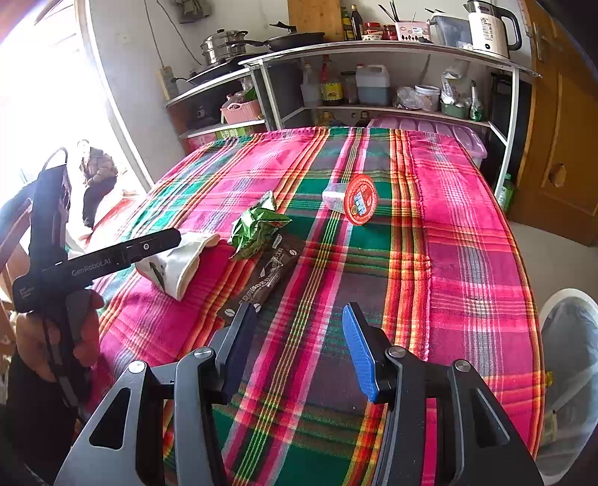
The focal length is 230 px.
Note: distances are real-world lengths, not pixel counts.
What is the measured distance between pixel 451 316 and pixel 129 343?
0.274 meters

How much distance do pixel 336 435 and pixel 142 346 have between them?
0.176 metres

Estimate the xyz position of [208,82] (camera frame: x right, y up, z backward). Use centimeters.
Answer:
(-42.5, 81.3, -82.1)

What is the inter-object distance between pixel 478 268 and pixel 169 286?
271 millimetres

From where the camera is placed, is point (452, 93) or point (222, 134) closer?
point (452, 93)

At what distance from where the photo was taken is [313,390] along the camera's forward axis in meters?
0.120

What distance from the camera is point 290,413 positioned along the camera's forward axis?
0.370 ft

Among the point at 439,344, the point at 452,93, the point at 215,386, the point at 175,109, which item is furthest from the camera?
the point at 175,109

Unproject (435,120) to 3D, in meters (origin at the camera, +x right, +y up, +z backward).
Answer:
(0.662, 0.628, -0.824)

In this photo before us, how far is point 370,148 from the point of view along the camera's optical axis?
31.4 centimetres

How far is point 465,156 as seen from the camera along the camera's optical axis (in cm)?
26.4

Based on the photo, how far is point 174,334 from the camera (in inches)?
6.53

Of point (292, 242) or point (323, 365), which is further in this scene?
point (292, 242)

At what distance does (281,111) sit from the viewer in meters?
0.920

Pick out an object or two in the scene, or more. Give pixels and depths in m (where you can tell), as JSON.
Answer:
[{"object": "red lid", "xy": [351, 199], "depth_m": 0.190}, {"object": "kettle", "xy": [489, 26]}, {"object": "wooden door", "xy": [561, 131]}, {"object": "green wrapper", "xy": [257, 228], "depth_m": 0.197}, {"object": "person", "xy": [96, 176]}, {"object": "dark brown wrapper", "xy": [268, 276], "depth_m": 0.182}]

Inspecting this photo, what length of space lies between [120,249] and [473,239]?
0.956ft

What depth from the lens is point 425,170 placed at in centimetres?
25.0

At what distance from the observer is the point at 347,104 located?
0.976m
